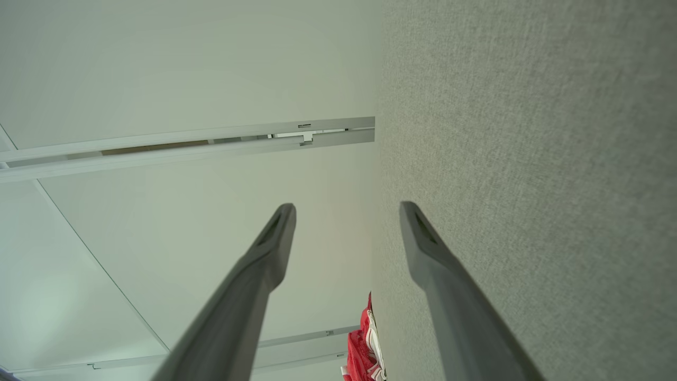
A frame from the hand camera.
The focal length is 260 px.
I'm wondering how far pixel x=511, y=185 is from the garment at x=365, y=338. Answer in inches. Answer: approximately 25.0 in
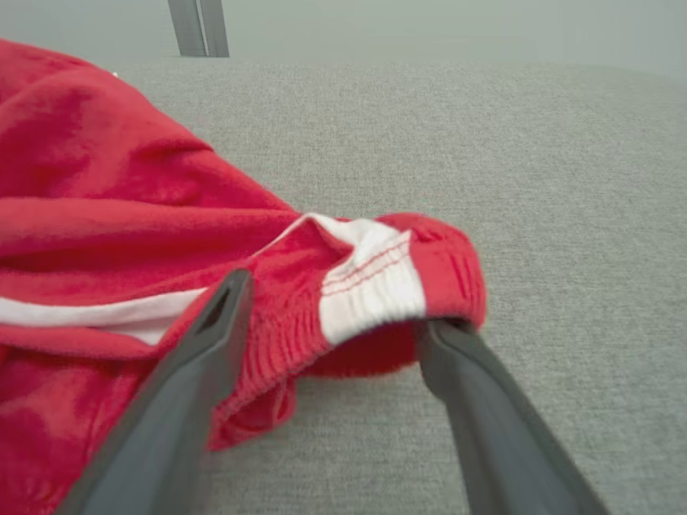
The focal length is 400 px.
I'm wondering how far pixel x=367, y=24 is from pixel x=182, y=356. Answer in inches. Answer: approximately 24.2 in
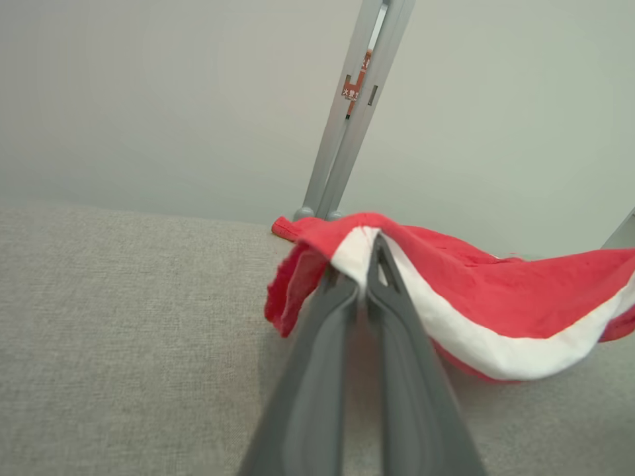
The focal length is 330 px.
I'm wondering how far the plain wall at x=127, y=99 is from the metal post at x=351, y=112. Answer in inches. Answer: approximately 13.7 in
